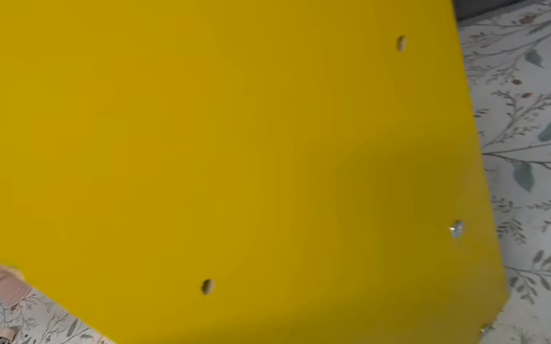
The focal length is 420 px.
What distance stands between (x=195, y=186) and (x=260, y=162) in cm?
2.9

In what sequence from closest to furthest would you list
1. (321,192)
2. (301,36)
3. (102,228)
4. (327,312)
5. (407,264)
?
1. (102,228)
2. (301,36)
3. (321,192)
4. (327,312)
5. (407,264)

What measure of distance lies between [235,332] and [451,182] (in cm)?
15.8

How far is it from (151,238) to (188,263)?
0.019 meters

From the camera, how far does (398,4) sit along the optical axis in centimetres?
19.5

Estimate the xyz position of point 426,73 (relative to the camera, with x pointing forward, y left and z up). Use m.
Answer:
(0.221, -0.069, 0.042)

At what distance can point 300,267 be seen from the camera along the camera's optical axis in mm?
195

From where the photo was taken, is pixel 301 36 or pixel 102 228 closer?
pixel 102 228

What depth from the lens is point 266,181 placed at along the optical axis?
16.9 cm

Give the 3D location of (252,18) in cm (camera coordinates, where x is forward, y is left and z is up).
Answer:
(14.9, 0.9, 4.8)

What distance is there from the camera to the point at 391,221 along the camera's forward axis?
0.774 feet

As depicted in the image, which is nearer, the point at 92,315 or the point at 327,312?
the point at 92,315

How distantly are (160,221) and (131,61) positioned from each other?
50 mm

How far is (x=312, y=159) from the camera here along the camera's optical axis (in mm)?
184

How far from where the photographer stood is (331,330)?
0.224 meters

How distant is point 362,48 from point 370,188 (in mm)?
63

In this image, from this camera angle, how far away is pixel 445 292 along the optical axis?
0.304m

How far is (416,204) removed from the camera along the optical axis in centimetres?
24.8

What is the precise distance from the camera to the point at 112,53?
0.393 ft

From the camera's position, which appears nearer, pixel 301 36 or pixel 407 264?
pixel 301 36

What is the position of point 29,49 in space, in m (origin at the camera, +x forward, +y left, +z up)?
(0.105, 0.066, 0.031)

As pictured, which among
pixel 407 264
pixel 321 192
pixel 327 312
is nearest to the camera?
pixel 321 192

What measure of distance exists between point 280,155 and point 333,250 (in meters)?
0.061
